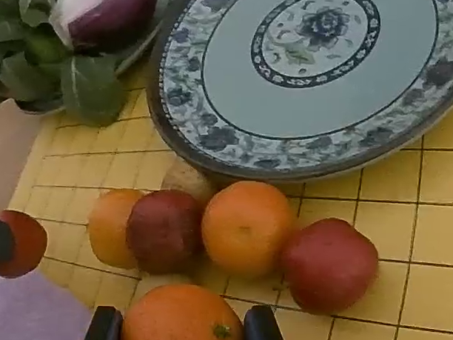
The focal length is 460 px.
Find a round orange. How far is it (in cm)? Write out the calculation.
Position in the image: (112, 207)
Opposite edges: (110, 265), (117, 188)
Size in pixels = √((117 − 110)² + (265 − 188)²) = 77 px
Actual size ≈ 3.3 cm
Depth = focal length × actual size / size in pixels = 460 × 3.3 / 77 = 19.7 cm
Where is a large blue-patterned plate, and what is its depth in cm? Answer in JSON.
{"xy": [326, 44], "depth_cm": 19.7}
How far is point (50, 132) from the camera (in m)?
0.310
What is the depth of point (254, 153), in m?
0.188
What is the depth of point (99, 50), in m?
0.271
